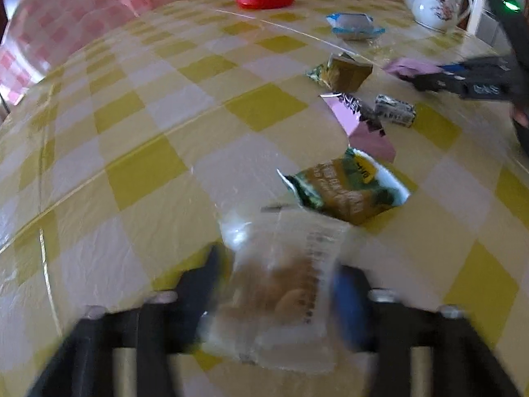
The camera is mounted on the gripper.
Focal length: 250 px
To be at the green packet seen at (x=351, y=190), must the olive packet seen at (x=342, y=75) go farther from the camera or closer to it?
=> closer
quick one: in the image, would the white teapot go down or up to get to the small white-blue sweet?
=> down
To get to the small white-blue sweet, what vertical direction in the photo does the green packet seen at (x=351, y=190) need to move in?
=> up
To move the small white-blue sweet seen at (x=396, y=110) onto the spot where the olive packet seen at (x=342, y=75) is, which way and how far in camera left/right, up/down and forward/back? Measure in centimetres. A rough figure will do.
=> left: 4 centimeters; up: 3 centimeters; forward: 1 centimeter
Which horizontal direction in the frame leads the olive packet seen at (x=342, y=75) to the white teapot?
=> right
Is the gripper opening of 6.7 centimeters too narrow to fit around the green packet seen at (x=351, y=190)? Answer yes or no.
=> no
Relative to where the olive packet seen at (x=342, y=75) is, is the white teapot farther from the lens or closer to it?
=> farther
